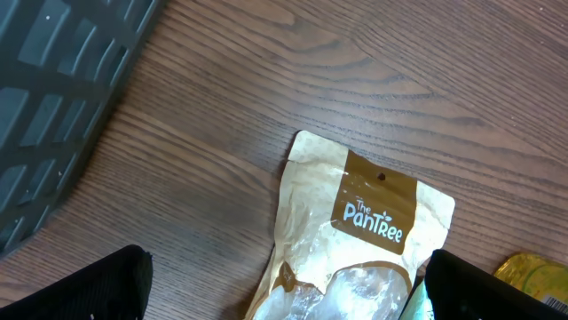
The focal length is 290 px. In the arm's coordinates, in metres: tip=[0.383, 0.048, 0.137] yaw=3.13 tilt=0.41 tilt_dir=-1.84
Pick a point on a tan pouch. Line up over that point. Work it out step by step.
Tan pouch: at (364, 219)
Where the gripper would land: (264, 191)
Offset right in the picture ≈ 0.073 m
Offset up in the picture ≈ -0.017 m
Picture right, in the arm's axes = (cos(yaw), sin(yaw)) = (cos(3.13), sin(3.13)) = (-1.000, 0.012)
Picture up, in the arm's axes = (-sin(yaw), cos(yaw)) = (-0.012, -1.000)
Move = offset right · picture right + offset up · picture up = 0.073 · (-1.000, 0.012) + (-0.017) · (-0.012, -1.000) = (-0.073, 0.018) m
Target = tip + move = (0.383, 0.048) + (-0.073, 0.018) = (0.310, 0.066) m
Distance to move = √((-0.073)² + 0.018²) = 0.075 m
Lined up before the move (within 0.02 m)? 0.075 ≥ 0.02, so no
